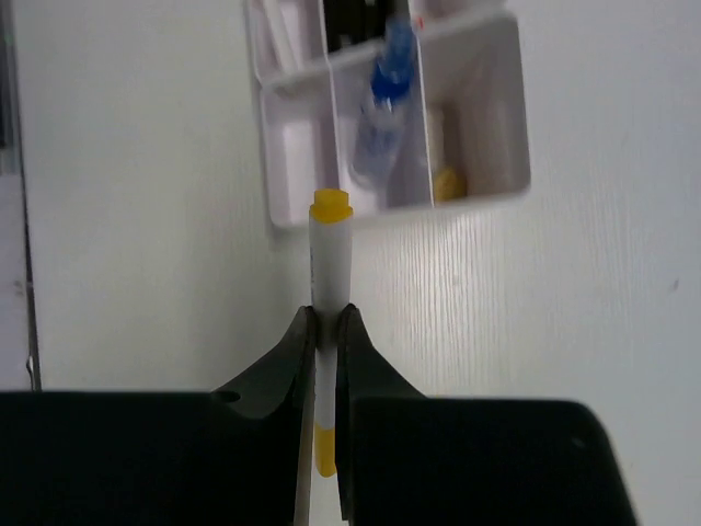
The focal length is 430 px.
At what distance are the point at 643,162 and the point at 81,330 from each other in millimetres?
478

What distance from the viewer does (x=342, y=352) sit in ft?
0.339

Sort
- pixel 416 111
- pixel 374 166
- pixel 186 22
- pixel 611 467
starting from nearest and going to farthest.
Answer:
1. pixel 611 467
2. pixel 416 111
3. pixel 374 166
4. pixel 186 22

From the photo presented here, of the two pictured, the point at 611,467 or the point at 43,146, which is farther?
the point at 43,146

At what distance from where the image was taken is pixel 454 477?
0.099ft

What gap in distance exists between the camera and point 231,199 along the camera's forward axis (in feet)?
1.145

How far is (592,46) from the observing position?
0.339 m

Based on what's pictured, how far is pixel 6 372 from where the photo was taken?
35.1 centimetres

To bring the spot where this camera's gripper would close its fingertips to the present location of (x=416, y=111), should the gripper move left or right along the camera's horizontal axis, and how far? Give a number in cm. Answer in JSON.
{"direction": "right", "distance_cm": 4.4}

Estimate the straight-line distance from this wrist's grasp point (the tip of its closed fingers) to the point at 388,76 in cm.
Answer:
15.7

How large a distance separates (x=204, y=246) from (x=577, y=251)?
0.302 meters

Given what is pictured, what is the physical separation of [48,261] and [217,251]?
143mm

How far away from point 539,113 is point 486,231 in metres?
0.103

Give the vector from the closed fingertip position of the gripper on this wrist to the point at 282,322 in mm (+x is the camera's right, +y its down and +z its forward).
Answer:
(-50, 27, 201)

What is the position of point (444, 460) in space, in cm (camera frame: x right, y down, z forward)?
(0.7, 1.4, 3.1)

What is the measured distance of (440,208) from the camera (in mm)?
247

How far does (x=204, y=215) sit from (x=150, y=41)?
0.492 feet

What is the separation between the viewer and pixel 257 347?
351mm

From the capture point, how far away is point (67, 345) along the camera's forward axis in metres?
0.354

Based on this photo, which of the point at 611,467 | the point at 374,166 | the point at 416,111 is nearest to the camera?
the point at 611,467

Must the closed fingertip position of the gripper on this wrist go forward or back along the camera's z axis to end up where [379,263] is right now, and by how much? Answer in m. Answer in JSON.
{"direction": "forward", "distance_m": 0.198}

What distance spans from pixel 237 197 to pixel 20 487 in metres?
0.335

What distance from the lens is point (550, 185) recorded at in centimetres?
34.2

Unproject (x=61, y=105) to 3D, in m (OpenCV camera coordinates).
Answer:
(-0.239, -0.136, 0.351)

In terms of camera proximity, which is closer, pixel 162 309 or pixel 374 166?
pixel 374 166

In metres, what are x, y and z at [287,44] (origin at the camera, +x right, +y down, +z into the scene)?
(-0.051, -0.181, 0.343)
